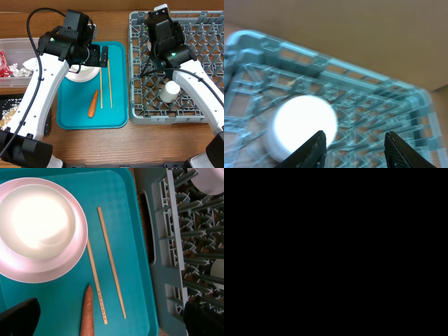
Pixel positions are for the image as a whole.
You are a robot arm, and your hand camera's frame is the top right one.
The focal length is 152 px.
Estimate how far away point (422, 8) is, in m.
0.336
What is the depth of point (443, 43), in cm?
43.6
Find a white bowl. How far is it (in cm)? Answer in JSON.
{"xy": [304, 123], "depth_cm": 23.7}
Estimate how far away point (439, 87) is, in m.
0.678
